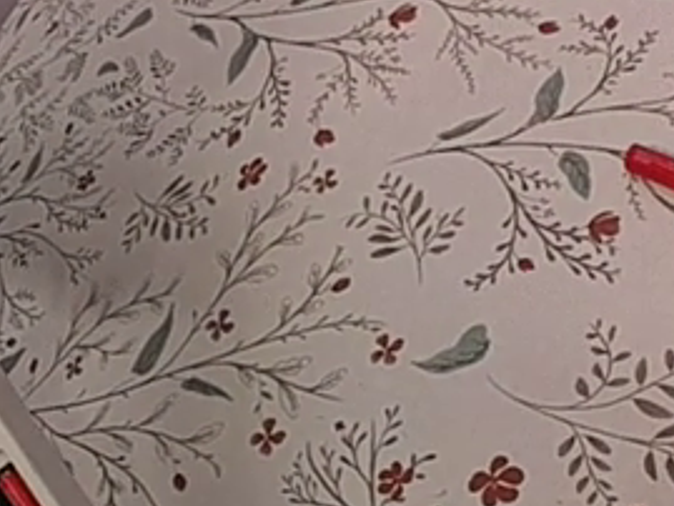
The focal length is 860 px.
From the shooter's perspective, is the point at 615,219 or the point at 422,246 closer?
the point at 615,219

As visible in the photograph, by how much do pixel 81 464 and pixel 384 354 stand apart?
147 millimetres

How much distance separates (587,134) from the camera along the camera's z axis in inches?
12.08

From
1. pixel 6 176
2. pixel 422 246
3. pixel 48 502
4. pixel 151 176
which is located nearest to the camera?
pixel 48 502

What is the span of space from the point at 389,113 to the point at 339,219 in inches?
2.14

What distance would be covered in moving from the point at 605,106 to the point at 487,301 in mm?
89

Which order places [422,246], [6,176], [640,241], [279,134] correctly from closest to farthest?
[640,241] → [422,246] → [279,134] → [6,176]

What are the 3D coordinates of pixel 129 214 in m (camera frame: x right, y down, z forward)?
(-0.106, -0.021, 0.432)

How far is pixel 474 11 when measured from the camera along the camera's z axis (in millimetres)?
374

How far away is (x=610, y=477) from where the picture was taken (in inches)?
9.33

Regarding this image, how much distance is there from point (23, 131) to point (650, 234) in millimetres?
427

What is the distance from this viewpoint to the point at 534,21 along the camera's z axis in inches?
13.87

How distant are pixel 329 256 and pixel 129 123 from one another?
0.195 m

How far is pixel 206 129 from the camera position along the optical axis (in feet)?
1.421

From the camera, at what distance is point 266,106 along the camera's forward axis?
41.6 centimetres

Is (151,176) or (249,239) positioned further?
(151,176)

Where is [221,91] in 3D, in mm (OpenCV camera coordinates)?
(-59, -86, 445)

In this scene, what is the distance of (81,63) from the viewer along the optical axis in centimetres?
55.7

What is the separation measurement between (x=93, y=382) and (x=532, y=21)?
0.824 feet

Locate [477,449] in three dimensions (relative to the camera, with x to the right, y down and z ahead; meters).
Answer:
(0.045, 0.061, 0.264)

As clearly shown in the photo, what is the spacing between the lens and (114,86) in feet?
1.680

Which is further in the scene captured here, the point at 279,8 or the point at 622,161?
the point at 279,8

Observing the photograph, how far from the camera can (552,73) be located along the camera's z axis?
13.03 inches
